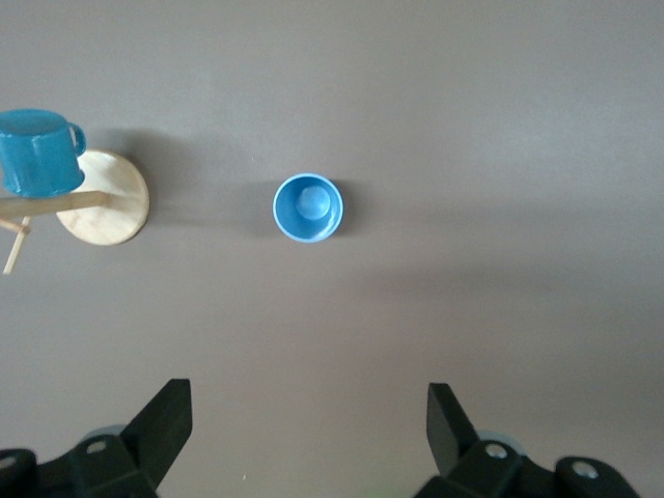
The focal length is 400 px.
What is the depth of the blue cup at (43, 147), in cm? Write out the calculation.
Actual size: about 9.1 cm
Edge pixels: (43, 110), (43, 197)
Size in the image = 197 - 110 = 87 px
Depth = focal length * actual size / size in the image = 400 * 9.1 / 87 = 41.8 cm
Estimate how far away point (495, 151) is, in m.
0.546
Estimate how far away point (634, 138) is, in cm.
54.2
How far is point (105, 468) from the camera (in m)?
0.100
